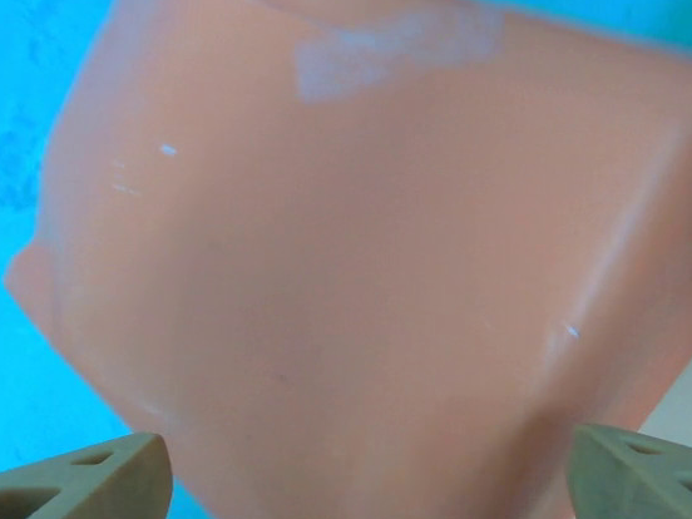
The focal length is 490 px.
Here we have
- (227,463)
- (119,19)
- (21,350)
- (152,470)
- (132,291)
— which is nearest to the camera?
(152,470)

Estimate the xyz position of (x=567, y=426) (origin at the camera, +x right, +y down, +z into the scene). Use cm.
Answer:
(4.7, 3.6, 10.2)

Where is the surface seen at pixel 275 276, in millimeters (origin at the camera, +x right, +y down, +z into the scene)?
(-19, 5, 134)

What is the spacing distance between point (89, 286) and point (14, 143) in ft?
0.779

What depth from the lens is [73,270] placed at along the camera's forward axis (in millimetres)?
172

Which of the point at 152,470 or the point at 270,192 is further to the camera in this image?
the point at 270,192

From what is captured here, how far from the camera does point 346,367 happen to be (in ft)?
0.397

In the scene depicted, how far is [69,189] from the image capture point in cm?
17.9

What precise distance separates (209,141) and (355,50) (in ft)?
0.171

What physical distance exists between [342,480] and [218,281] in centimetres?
6.5

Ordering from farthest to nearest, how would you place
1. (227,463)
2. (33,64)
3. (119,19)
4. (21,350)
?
(33,64) → (21,350) → (119,19) → (227,463)

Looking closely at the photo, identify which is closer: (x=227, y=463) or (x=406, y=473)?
(x=406, y=473)

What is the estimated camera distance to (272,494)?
12.4 centimetres

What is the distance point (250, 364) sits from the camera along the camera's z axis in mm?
133

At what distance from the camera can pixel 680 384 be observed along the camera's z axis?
145 mm

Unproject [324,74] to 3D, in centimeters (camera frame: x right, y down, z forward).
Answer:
(-0.6, -5.1, 13.7)

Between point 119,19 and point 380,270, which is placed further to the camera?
point 119,19

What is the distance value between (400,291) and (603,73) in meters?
0.065

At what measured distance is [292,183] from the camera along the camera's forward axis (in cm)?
13.6

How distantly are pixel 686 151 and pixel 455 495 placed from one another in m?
0.086

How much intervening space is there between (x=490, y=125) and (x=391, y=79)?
0.030 metres

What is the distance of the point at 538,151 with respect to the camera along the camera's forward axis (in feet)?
0.351

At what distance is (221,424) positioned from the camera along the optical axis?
134mm
